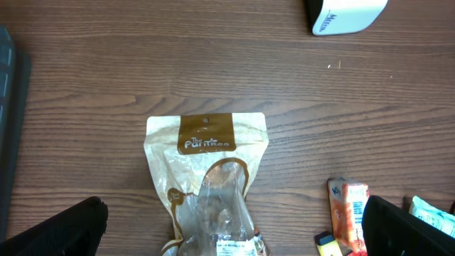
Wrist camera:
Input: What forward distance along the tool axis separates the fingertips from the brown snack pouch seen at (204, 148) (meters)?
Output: 0.165
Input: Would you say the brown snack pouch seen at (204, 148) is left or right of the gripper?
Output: left
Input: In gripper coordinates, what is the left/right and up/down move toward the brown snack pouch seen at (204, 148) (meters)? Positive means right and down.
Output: (-0.028, 0.070)
